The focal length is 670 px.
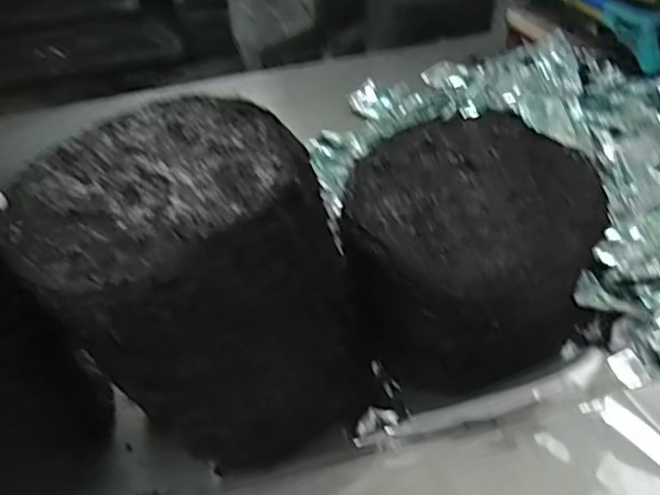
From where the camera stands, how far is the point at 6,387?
19.17 inches

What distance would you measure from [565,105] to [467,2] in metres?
0.96

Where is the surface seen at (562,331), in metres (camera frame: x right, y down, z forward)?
(0.213, 0.077, 0.599)

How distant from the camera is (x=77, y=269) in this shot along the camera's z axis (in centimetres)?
40.3

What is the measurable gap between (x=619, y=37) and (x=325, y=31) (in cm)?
115.8

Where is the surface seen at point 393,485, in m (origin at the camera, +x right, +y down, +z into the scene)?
(0.048, 0.180, 0.500)

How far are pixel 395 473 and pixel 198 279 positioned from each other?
229mm

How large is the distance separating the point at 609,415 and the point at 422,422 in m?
0.15

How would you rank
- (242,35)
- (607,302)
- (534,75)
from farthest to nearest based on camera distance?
(242,35)
(534,75)
(607,302)

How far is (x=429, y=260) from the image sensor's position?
19.85 inches

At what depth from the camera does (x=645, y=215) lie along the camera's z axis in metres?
0.68

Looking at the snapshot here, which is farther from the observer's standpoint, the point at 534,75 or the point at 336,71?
the point at 336,71

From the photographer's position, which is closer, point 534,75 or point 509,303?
point 509,303

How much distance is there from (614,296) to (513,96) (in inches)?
10.68

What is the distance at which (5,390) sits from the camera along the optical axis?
0.49 m

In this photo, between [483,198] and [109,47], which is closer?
[483,198]

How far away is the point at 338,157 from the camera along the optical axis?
841 millimetres

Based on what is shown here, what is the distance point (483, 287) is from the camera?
0.49 m

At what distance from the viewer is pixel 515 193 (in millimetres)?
547

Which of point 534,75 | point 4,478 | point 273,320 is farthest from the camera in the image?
point 534,75

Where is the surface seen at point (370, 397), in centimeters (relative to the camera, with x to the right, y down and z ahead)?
(3.6, 13.4, 59.2)

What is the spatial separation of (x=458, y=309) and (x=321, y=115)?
55.2cm

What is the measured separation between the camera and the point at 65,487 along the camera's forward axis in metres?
0.53
